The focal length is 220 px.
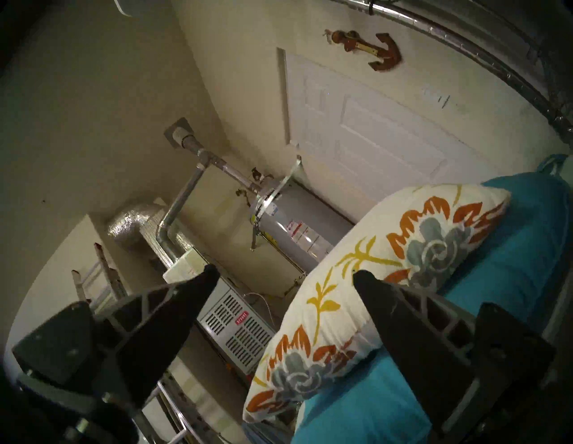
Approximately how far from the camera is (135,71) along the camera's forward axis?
158.6 cm

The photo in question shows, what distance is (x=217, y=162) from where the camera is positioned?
2323 mm

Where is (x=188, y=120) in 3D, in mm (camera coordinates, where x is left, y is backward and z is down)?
(1090, -2330, -1119)

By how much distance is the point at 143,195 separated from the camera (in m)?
2.478

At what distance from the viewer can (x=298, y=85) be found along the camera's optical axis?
132.1 centimetres

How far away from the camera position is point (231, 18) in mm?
1159

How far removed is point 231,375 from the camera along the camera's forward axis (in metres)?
1.786

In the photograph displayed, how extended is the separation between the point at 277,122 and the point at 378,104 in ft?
3.069

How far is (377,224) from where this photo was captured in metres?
0.241

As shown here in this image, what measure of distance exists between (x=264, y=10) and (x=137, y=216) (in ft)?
7.066

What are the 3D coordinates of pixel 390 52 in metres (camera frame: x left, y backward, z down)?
(-0.405, -0.742, -0.654)

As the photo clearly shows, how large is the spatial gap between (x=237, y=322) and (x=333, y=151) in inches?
56.61

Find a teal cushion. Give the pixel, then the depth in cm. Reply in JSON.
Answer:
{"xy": [500, 271], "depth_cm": 14.8}

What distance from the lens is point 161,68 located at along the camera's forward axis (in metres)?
1.731

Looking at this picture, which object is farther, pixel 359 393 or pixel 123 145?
pixel 123 145

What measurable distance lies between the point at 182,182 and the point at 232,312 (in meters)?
1.960

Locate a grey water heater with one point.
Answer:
(298, 236)

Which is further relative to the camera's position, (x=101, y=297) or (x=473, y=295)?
(x=101, y=297)

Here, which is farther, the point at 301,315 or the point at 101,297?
the point at 101,297
